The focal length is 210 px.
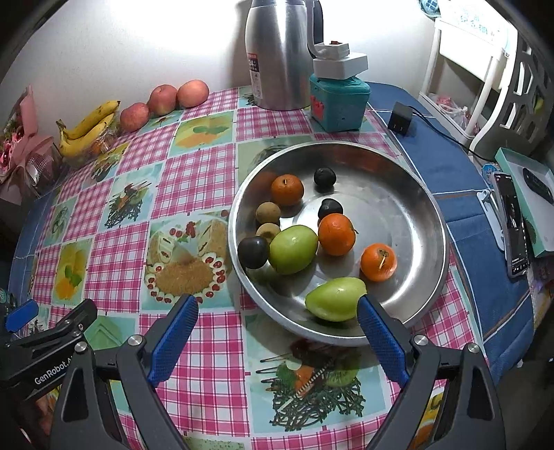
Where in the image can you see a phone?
(513, 224)

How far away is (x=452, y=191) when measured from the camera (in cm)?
24.0

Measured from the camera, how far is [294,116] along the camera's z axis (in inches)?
13.04

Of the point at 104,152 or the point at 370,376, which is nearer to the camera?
the point at 370,376

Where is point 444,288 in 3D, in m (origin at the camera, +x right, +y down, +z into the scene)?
(0.189, 0.057, 0.178)

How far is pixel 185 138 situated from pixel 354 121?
0.290 m

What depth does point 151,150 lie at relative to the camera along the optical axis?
12.69 inches

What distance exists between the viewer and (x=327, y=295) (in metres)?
0.163

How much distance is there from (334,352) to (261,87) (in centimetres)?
40.8

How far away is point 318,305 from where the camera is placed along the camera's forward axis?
16.5 cm

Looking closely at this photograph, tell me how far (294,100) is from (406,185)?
9.86 inches

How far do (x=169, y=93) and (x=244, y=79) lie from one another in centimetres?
18.3

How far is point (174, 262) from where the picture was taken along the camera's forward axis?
221 mm

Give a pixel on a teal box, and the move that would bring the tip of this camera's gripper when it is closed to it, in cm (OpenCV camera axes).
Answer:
(338,100), offset (8.7, -23.2, 11.7)

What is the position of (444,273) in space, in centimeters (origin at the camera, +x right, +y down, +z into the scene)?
(16.2, 3.4, 15.6)

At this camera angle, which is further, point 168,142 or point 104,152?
point 104,152

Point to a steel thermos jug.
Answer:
(280,51)

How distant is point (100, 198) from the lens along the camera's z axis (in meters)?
0.287

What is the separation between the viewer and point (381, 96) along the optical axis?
37.5 cm

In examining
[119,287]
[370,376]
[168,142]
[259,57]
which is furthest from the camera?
[168,142]

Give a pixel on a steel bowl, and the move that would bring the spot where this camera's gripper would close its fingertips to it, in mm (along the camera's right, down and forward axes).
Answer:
(425, 215), offset (172, -63, 72)
